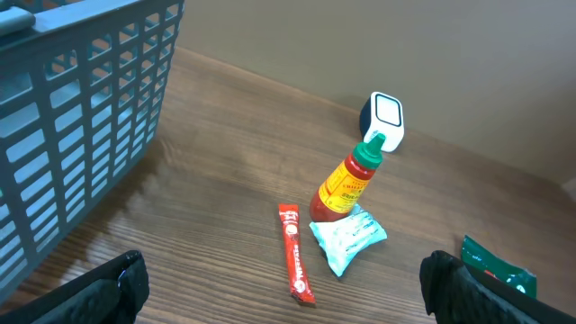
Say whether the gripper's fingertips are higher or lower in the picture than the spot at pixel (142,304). higher
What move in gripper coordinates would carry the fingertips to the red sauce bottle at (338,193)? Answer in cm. 7.5 centimeters right / 15.9 centimeters down / 29.9 centimeters forward
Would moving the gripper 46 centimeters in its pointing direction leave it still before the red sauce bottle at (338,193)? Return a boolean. false
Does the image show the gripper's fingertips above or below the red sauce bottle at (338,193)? below
